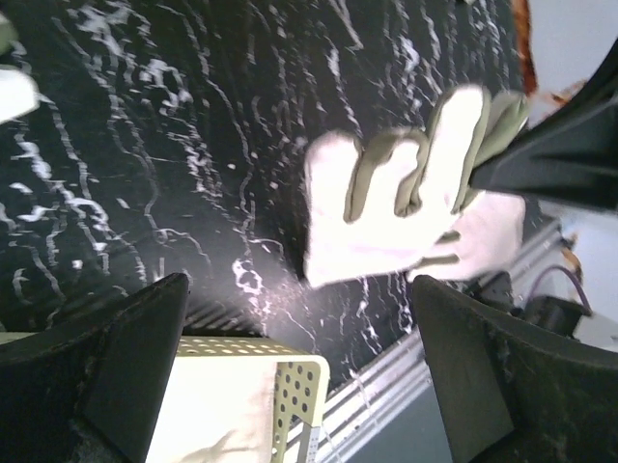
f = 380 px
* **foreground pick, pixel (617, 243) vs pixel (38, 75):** Pixel (38, 75).
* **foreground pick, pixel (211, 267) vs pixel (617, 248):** Pixel (211, 267).
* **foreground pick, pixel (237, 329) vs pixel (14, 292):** Pixel (14, 292).
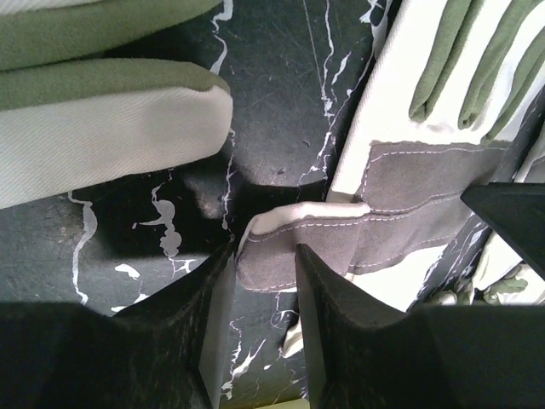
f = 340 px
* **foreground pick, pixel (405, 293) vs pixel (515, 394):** Pixel (515, 394).
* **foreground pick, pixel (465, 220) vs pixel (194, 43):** Pixel (194, 43).
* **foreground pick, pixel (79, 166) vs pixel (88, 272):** Pixel (79, 166).
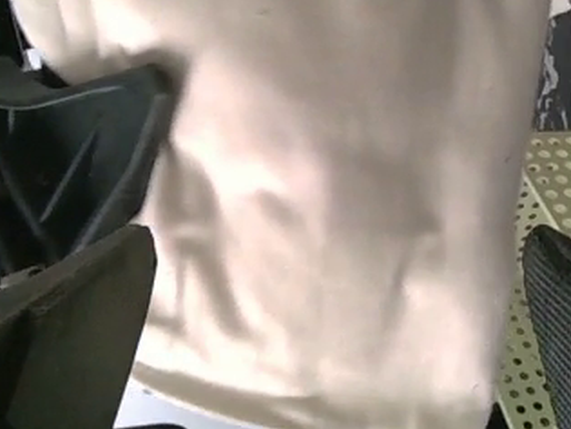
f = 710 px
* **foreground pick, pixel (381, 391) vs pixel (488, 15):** Pixel (488, 15).
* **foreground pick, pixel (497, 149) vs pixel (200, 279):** Pixel (497, 149).
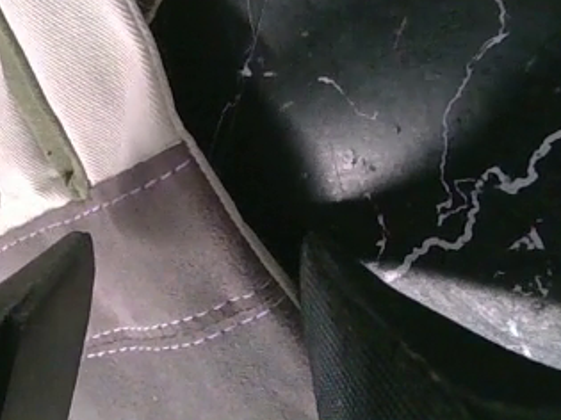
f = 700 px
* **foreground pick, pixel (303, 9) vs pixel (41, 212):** Pixel (303, 9).
